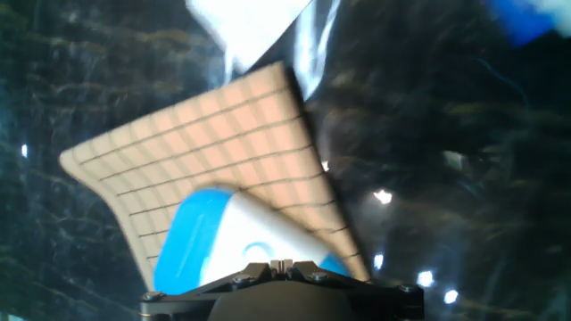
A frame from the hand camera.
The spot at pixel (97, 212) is 0mm above the work surface.
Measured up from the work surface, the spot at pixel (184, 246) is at 37mm.
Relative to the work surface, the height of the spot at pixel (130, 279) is 0mm.
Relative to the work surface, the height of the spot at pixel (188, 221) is 32mm.
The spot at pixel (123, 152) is 28mm above the work surface.
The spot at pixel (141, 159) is 22mm above the work surface.
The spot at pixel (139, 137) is 30mm above the work surface.
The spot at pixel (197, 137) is 21mm above the work surface.
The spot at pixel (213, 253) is 39mm above the work surface.
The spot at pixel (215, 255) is 39mm above the work surface.
